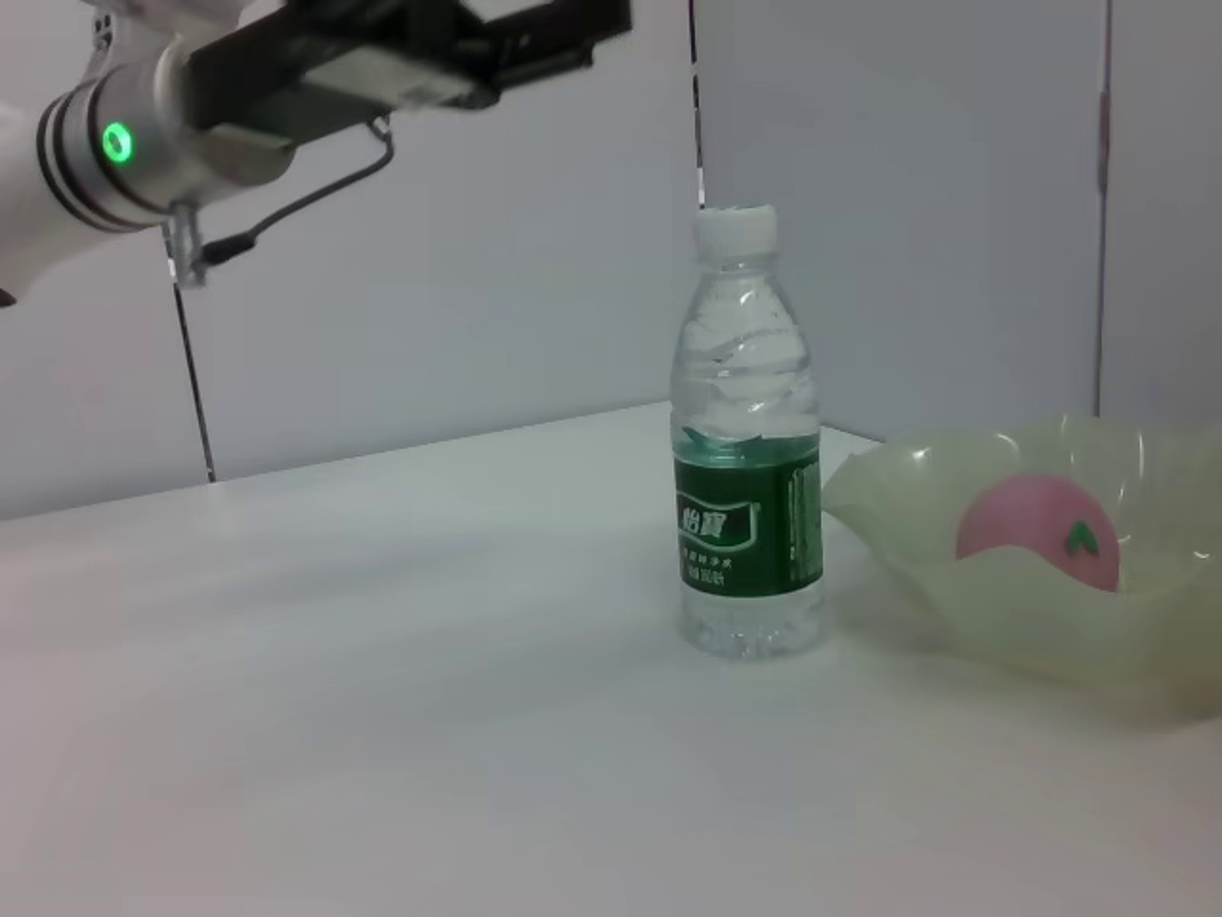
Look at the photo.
How far back from the lens is the white cap?
Maybe 17.0 inches.
What's the z-distance of the bottle from the camera?
17.3 inches.
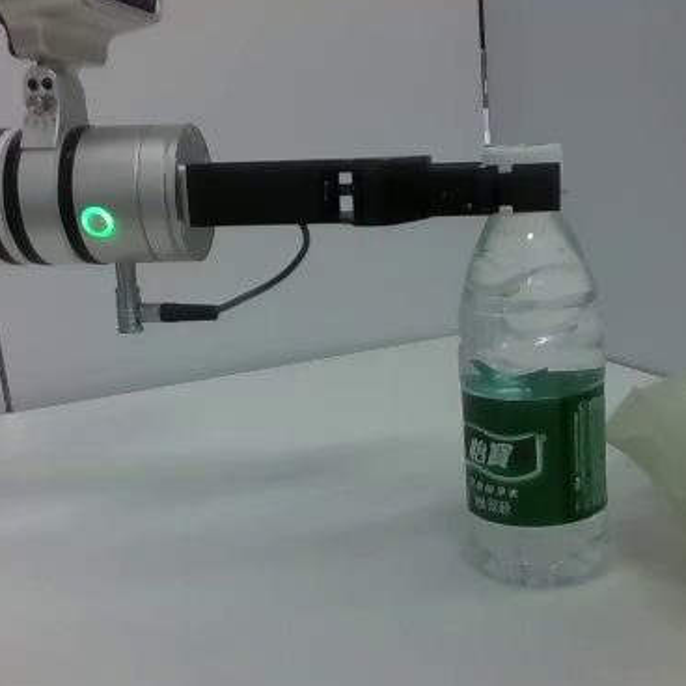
How far back from the lens is the white cap at (498, 155)?
Maybe 17.2 inches.
What's the z-distance of the bottle from the camera?
17.3 inches.
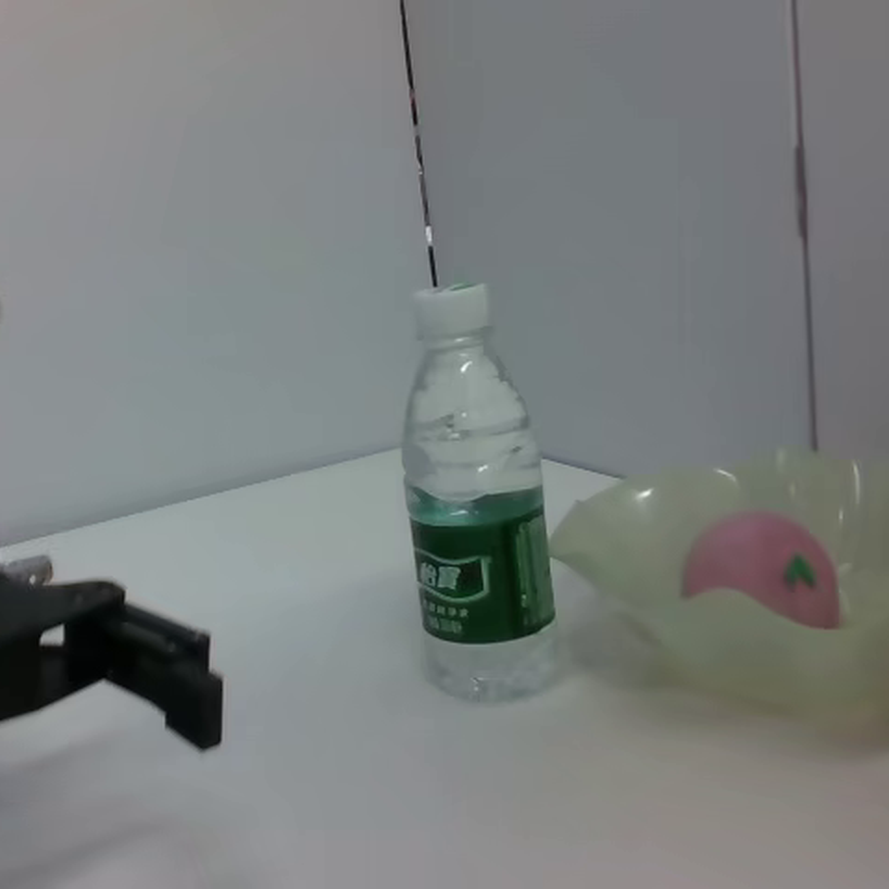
How far back from the lens is the white cap at (456, 310)?
Maybe 18.1 inches.
What's the z-distance of the bottle from the camera?
18.3 inches.
